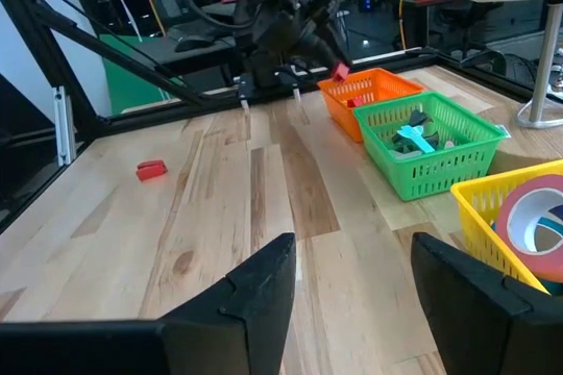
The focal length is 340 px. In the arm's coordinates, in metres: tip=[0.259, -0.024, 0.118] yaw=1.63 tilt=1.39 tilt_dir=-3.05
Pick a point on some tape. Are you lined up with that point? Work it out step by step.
Tape: pixel (557, 224)
Spot straight below the gripper: below the picture
Gap right in the picture: about 0.136 m
Gap up in the picture: about 0.104 m
Picture right, in the arm's axes = (cos(yaw), sin(yaw)) = (cos(1.63), sin(1.63)) = (-0.059, 0.998)
Picture up, in the arm's axes = (-sin(yaw), cos(yaw)) = (-0.998, -0.059)
Move = gap right * picture right + gap up * picture up = 0.136 * (-0.059, 0.998) + 0.104 * (-0.998, -0.059) = (-0.112, 0.130) m
New position = tip + move = (0.259, -0.024) + (-0.112, 0.130) = (0.147, 0.106) m
Length of the move = sqrt((-0.112)^2 + 0.130^2) = 0.172 m
Lined up (within 0.02 m)? 0.172 >= 0.02, so no
